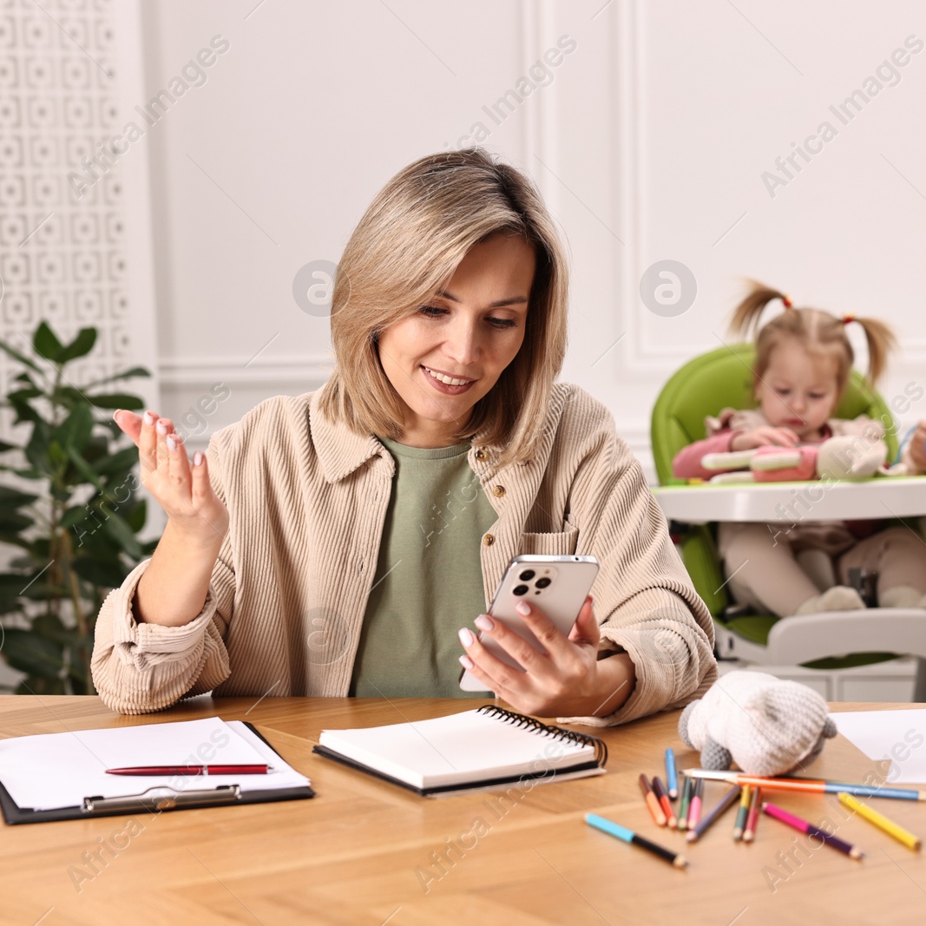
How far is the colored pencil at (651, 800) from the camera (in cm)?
101.9
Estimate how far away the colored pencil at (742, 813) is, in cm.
98.3
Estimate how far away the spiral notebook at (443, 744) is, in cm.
113.3
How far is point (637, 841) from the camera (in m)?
0.952
